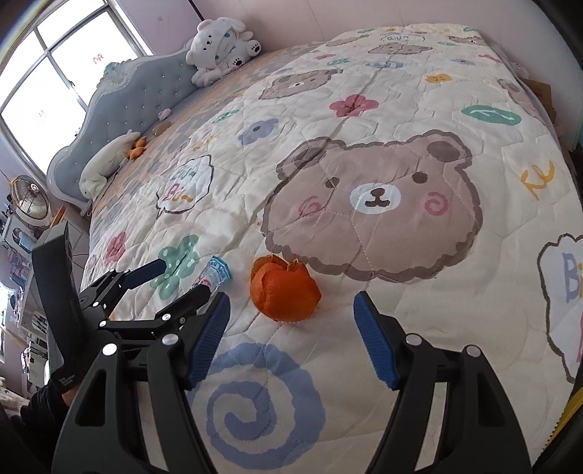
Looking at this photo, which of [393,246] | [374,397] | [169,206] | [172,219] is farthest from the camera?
[169,206]

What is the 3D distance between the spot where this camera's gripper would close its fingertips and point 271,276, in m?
0.025

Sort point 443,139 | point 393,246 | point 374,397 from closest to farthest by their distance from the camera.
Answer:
point 374,397, point 393,246, point 443,139

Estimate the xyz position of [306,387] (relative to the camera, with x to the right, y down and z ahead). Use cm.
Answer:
(0.9, 10.1, 12.5)

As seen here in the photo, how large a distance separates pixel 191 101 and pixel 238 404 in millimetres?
1762

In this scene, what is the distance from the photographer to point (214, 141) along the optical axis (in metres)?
0.443

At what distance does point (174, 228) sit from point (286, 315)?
24.7cm

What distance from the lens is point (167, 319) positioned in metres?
0.136

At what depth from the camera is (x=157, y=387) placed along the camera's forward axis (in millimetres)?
48

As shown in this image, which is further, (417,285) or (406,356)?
(417,285)

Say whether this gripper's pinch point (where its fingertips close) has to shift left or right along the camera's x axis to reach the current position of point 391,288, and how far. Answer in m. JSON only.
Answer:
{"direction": "right", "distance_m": 0.069}

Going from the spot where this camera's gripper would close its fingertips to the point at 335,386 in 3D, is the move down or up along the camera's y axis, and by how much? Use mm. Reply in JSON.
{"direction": "down", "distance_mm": 60}

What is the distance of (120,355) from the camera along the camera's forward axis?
0.060 metres

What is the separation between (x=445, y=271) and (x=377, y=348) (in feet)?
0.299

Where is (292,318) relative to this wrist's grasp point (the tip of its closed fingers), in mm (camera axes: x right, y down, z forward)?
(-1, 19, 16)

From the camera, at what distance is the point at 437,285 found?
131mm

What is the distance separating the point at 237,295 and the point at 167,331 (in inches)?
2.98

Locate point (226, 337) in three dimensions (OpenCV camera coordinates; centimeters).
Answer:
(-5.8, 8.7, 17.4)

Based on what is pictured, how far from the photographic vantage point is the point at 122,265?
0.309m

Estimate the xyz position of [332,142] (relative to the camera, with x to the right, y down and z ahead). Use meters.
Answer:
(0.051, -0.121, 0.268)

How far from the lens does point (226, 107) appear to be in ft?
2.047

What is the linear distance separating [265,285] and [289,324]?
0.131ft

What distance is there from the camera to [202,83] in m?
1.445

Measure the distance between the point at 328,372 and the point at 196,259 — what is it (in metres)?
0.189

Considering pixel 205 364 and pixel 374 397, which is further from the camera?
pixel 374 397

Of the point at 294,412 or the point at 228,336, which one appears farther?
the point at 228,336

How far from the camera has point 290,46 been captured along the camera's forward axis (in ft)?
4.230
